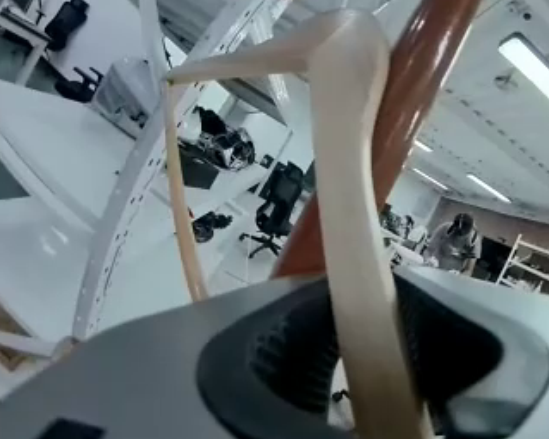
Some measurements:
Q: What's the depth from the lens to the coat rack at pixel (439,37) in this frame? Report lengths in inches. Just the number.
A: 3.3
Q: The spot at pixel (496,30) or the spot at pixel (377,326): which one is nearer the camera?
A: spot at pixel (377,326)
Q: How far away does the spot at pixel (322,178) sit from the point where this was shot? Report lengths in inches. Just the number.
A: 3.8
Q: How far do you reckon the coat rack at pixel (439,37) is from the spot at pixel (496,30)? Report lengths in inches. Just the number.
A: 88.6
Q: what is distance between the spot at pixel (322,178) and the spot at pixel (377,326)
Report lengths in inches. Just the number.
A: 2.2
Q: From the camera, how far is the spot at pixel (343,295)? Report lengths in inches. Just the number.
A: 3.6
